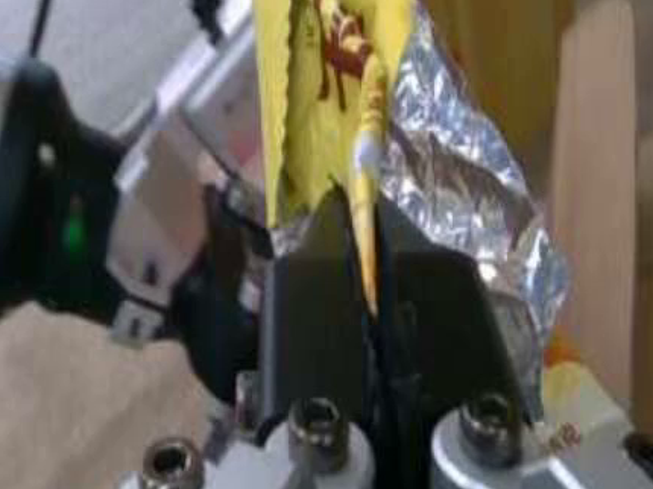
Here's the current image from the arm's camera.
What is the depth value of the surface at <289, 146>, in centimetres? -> 14.2 centimetres
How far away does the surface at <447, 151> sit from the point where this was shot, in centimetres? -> 14.3 centimetres
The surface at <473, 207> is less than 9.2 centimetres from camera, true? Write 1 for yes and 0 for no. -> 0
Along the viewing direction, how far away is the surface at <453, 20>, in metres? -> 0.834 metres
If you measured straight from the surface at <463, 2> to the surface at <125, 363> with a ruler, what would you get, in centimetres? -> 53.9 centimetres
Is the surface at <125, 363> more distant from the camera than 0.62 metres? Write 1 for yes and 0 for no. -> 1
